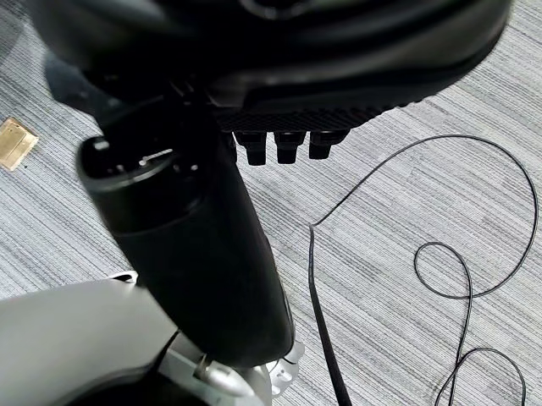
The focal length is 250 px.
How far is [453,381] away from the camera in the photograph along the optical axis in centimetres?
59.0

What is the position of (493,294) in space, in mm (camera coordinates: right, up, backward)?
(532, -202, -609)

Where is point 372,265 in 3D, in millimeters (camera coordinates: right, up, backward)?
(249, -134, -627)

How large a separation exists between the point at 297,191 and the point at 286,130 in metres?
0.590

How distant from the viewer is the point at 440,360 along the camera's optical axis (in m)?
0.594

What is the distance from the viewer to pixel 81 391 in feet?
0.306

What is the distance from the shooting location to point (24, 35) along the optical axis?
0.767m

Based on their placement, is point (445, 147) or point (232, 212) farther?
point (445, 147)

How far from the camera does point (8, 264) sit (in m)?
0.662

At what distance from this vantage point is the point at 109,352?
0.081 meters

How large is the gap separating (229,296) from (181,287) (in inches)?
0.56

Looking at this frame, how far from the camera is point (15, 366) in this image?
7.8cm

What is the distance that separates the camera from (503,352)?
23.20 inches

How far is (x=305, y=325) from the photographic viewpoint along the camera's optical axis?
61.2 centimetres

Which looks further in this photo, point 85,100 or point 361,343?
point 361,343

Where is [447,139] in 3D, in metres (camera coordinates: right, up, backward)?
(0.460, 0.185, -0.667)

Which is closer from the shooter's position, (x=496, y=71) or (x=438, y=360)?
(x=438, y=360)

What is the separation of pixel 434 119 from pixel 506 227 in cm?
32.3

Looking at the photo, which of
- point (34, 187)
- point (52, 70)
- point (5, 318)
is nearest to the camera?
point (52, 70)

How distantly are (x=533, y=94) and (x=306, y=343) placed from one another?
89.3 centimetres

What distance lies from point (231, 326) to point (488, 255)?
0.766 m

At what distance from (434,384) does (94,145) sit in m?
0.792

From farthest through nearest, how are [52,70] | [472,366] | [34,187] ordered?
[34,187] → [472,366] → [52,70]
